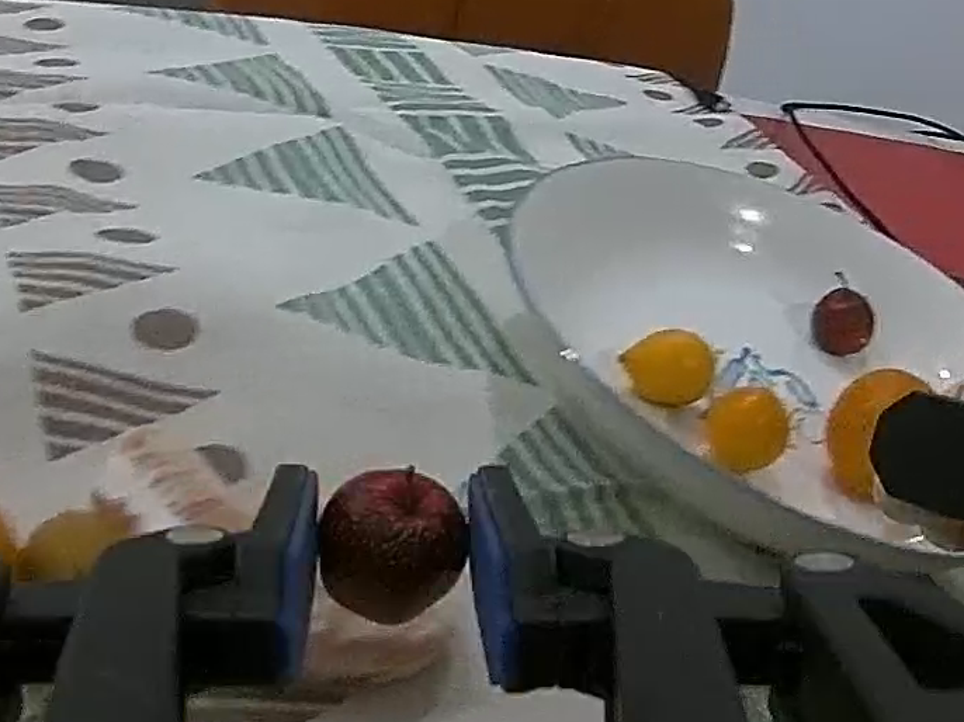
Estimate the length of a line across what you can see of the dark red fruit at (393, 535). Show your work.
Real span ≈ 2.1 cm
Edge pixels: (355, 613), (424, 476)
Apparent span = √((424 - 355)² + (613 - 476)²) = 153 px
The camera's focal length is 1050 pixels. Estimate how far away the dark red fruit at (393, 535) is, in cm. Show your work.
Depth = focal length × real span / apparent span = 1050 × 2.1 / 153 = 14.4 cm
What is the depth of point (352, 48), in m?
0.522
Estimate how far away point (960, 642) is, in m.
0.077
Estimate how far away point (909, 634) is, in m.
0.082
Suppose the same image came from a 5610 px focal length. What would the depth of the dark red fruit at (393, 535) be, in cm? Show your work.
Depth = focal length × real span / apparent span = 5610 × 2.1 / 153 = 77.0 cm
